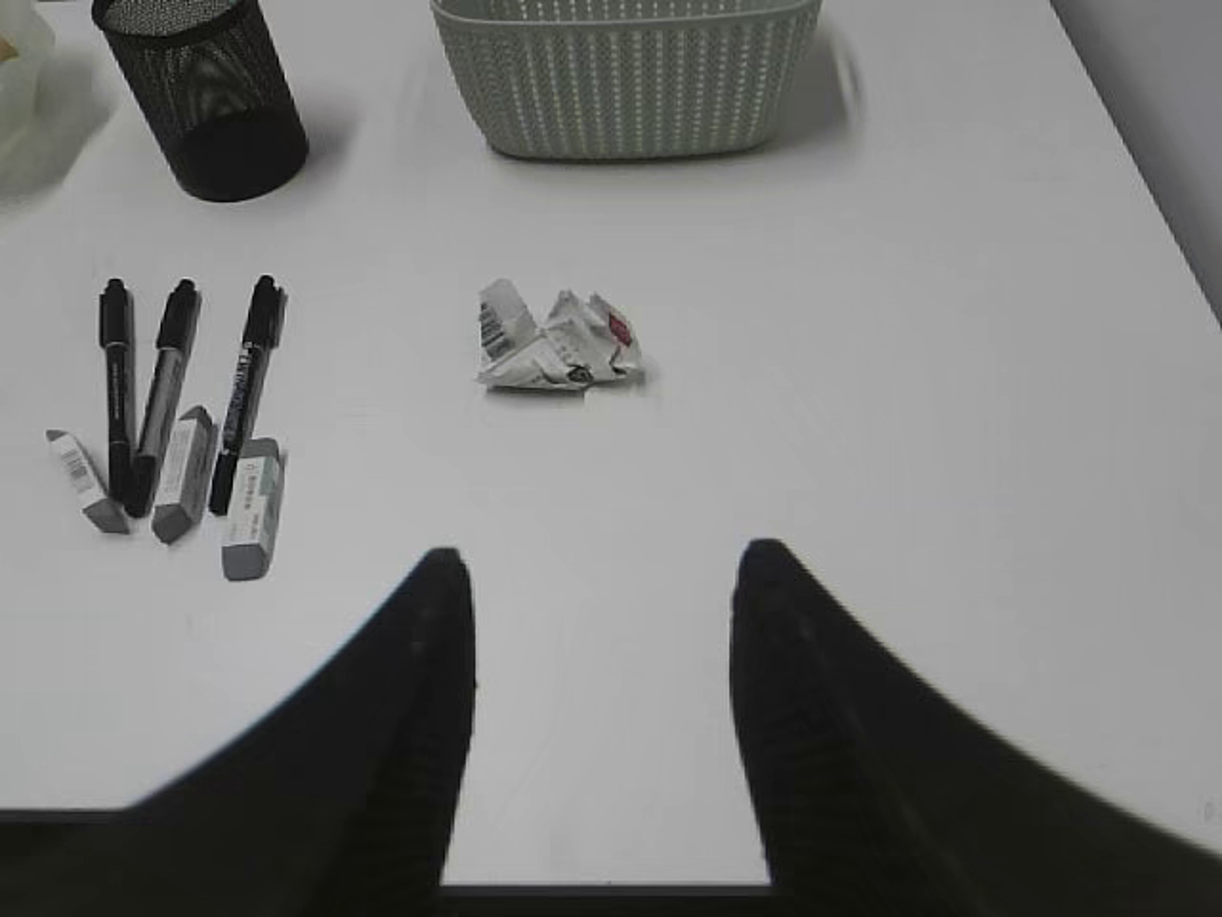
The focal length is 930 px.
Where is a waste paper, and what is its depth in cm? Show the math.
Position in the image: (558, 342)
Endpoints: (479, 335), (635, 338)
Apparent size = √((635 - 479)² + (338 - 335)²) = 156 px
True size ≈ 7.1 cm
Distance = focal length · true size / apparent size = 930 · 7.1 / 156 = 42.3 cm
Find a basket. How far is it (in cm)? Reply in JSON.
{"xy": [631, 79], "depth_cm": 46.1}
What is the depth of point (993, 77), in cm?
53.3
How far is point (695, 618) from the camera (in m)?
0.35
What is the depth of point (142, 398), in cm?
42.8
